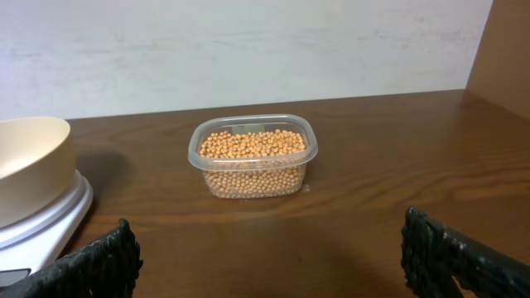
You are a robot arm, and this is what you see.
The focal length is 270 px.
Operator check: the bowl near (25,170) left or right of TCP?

left

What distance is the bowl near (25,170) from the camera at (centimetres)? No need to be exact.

25 cm

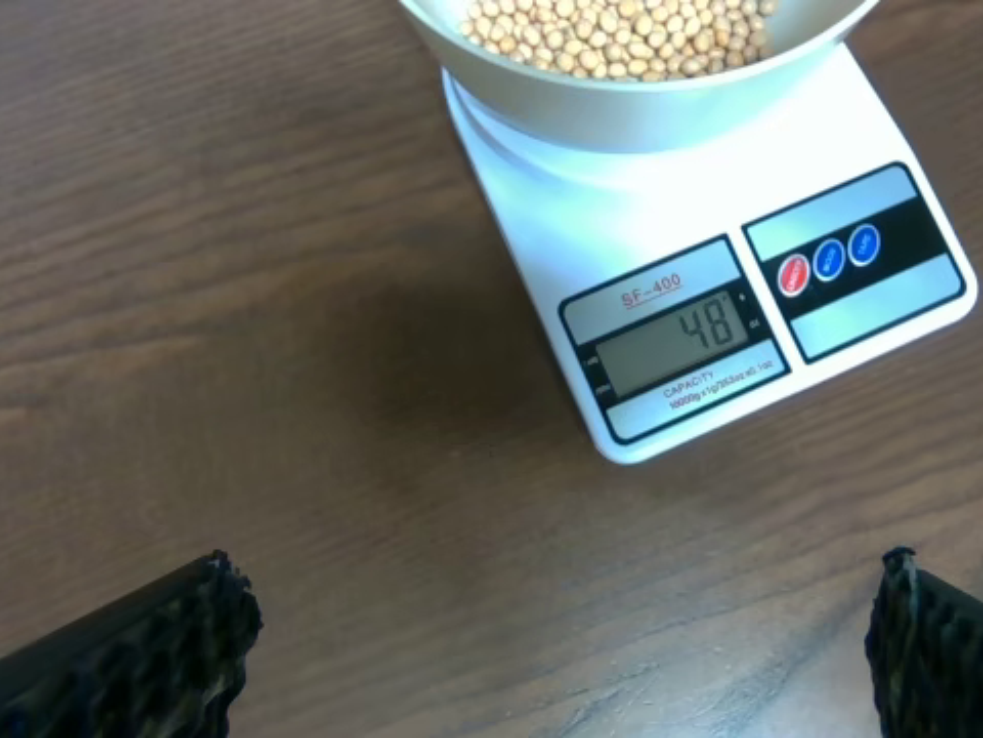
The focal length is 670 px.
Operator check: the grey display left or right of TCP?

right

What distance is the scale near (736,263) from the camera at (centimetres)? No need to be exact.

24 cm

